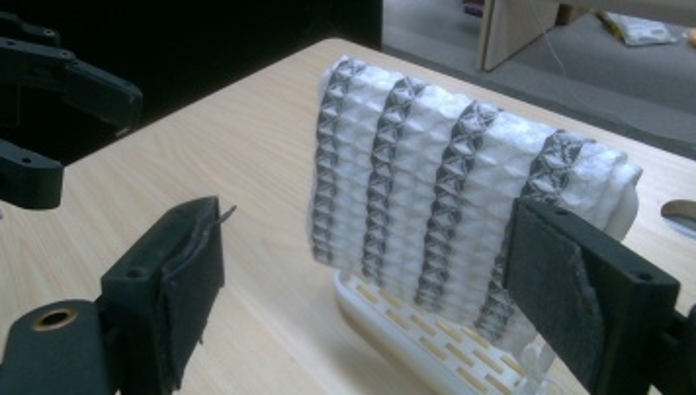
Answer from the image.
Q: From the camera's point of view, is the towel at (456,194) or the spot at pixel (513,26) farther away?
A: The spot at pixel (513,26) is the more distant one.
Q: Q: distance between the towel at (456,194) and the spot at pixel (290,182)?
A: Estimated: 11.2 inches.
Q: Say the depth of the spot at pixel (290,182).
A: Roughly 17.8 inches from the viewpoint.
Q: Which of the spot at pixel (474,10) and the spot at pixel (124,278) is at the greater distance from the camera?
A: That's the spot at pixel (474,10).
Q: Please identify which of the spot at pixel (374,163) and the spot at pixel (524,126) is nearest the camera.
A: It's the spot at pixel (524,126).
